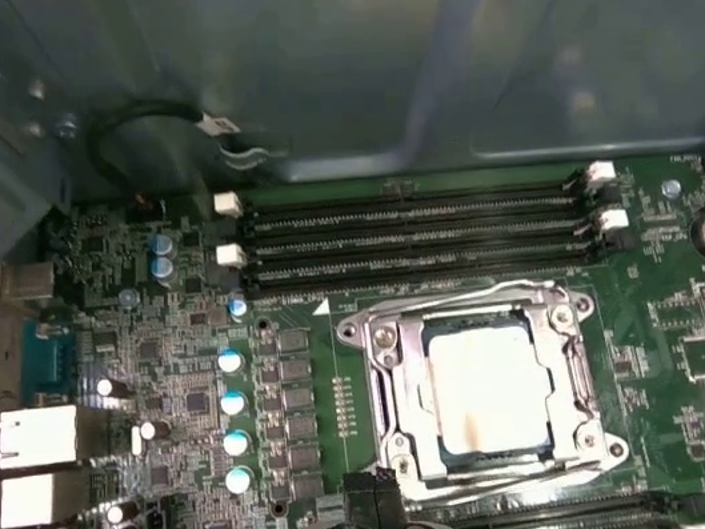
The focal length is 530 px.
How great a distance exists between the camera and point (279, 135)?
0.627ft

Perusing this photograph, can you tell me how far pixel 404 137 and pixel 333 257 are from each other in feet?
0.173

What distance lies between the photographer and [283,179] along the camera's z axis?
21.8 cm

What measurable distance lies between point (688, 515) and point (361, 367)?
122mm

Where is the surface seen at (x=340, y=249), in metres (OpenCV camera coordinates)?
(-0.005, -0.006, 0.209)

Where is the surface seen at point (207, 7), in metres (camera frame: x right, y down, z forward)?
(-0.036, -0.063, 0.131)

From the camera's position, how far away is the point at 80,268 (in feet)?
0.659

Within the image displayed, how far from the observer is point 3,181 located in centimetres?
13.6

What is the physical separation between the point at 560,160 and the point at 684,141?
0.178ft

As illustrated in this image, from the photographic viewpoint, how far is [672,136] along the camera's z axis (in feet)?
0.741

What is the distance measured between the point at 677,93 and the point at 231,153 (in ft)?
0.532

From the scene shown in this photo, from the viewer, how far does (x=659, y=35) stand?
0.529 feet

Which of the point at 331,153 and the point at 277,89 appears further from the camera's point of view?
the point at 331,153

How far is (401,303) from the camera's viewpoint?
20.5 cm

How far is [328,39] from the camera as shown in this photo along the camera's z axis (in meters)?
0.147

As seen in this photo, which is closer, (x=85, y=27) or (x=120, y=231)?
(x=85, y=27)

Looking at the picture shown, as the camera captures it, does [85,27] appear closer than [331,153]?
Yes
